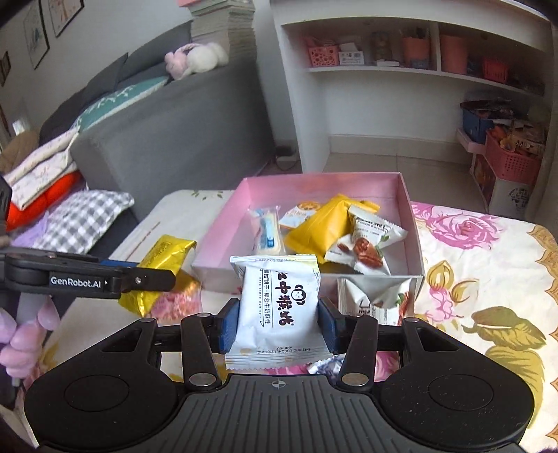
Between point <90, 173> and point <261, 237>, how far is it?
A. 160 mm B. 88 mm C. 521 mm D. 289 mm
C
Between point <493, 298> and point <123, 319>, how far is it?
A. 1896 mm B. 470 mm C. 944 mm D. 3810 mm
B
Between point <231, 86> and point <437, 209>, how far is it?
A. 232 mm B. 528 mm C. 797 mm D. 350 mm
C
